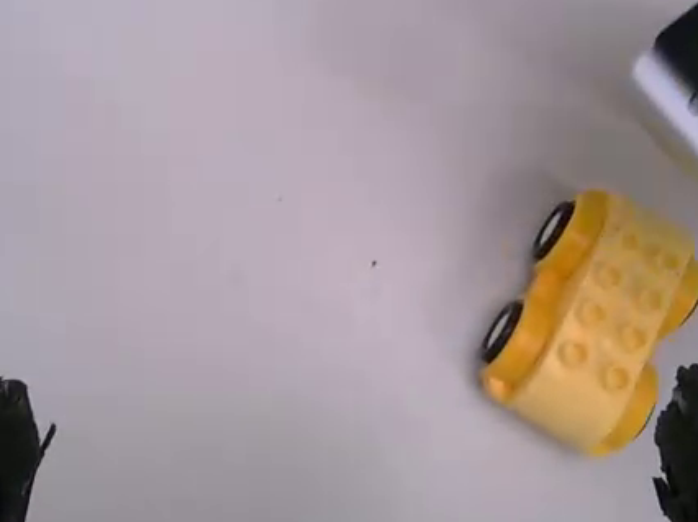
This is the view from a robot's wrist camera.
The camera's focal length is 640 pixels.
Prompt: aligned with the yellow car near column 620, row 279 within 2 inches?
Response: No.

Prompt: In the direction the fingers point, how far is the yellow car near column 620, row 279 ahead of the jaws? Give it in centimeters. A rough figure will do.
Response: Roughly 12 centimeters ahead of the tips.

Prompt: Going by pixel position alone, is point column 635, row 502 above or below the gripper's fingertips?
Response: In the picture, point column 635, row 502 is below the gripper's fingertips.

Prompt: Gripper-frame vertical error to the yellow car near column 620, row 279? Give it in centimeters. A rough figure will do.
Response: Move the gripper 6 centimeters down.

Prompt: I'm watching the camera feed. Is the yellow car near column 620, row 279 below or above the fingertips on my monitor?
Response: The yellow car near column 620, row 279 appears above the fingertips in the shot.

